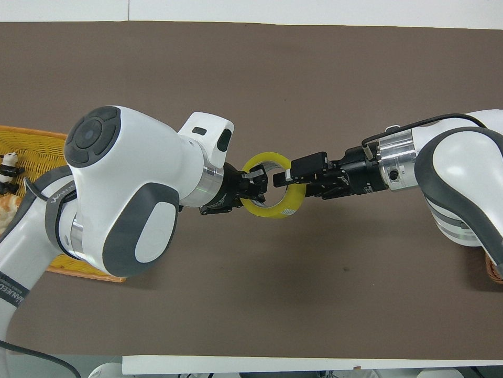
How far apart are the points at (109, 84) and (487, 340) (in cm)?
107.5
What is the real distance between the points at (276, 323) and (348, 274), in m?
0.20
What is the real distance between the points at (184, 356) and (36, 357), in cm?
48.2
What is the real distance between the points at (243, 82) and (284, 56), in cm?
12.0
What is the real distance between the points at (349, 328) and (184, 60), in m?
0.75
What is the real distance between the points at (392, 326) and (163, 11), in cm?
93.5
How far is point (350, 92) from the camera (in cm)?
87.5
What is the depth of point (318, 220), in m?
0.85
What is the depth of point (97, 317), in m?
0.81
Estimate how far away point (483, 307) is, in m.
0.83
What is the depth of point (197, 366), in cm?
81.5
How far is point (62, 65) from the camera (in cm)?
88.2
